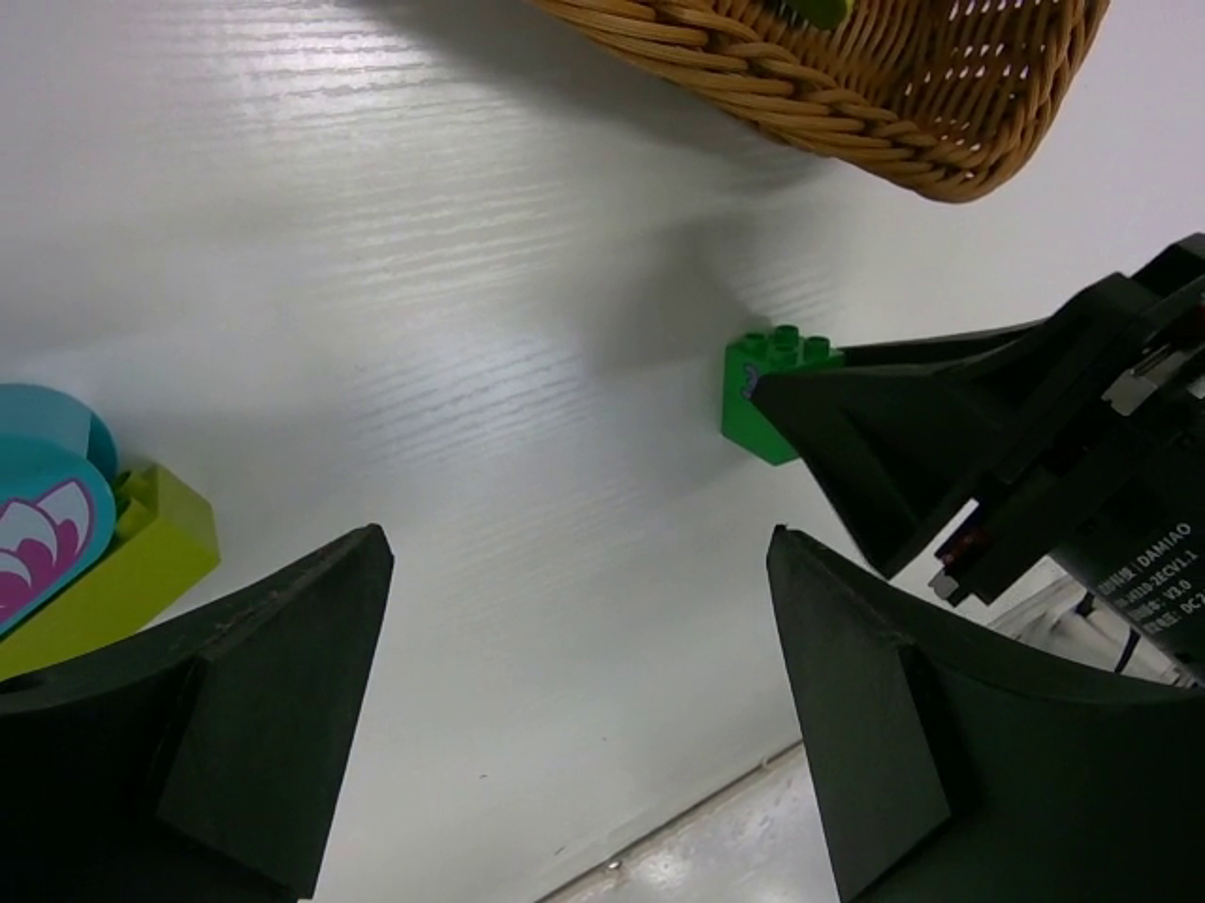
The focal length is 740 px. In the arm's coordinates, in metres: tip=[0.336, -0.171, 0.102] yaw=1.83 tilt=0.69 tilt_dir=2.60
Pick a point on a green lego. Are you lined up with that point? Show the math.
Green lego: pixel (755, 356)
Spot straight below the gripper: (425, 405)
Gap right in the image: about 0.118 m
Gap up in the image: about 0.001 m
Image right, in the arm's axes = (cos(yaw), sin(yaw)) = (cos(1.83), sin(1.83)) = (-0.256, 0.967)
Image up, in the arm's axes = (-sin(yaw), cos(yaw)) = (-0.967, -0.256)
Move = gap right * image right + gap up * image up = 0.118 * (-0.256, 0.967) + 0.001 * (-0.967, -0.256) = (-0.031, 0.114) m
Target = tip + move = (0.336, -0.171) + (-0.031, 0.114) = (0.305, -0.057) m
Length of the move = sqrt((-0.031)^2 + 0.114^2) = 0.118 m
Lined up (within 0.02 m)? 0.118 >= 0.02, so no
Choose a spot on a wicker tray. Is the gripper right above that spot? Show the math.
Wicker tray: pixel (934, 95)
Spot straight below the gripper: (425, 405)
Gap right in the image: about 0.174 m
Gap up in the image: about 0.087 m
Image right, in the arm's axes = (cos(yaw), sin(yaw)) = (cos(1.83), sin(1.83)) = (-0.256, 0.967)
Image up, in the arm's axes = (-sin(yaw), cos(yaw)) = (-0.967, -0.256)
Move = gap right * image right + gap up * image up = 0.174 * (-0.256, 0.967) + 0.087 * (-0.967, -0.256) = (-0.129, 0.146) m
Target = tip + move = (0.336, -0.171) + (-0.129, 0.146) = (0.207, -0.025) m
Length of the move = sqrt((-0.129)^2 + 0.146^2) = 0.195 m
Lined up (within 0.02 m)? 0.195 >= 0.02, so no
